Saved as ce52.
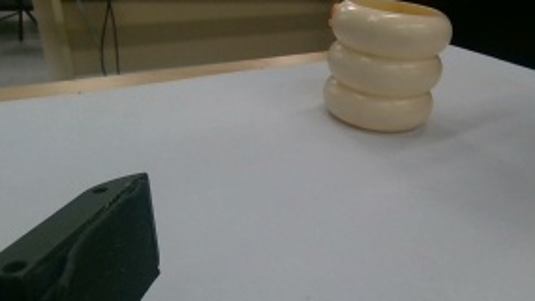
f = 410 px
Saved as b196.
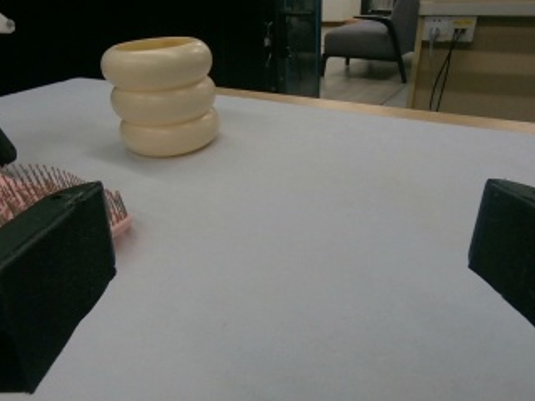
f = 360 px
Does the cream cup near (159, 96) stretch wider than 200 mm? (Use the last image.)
No.

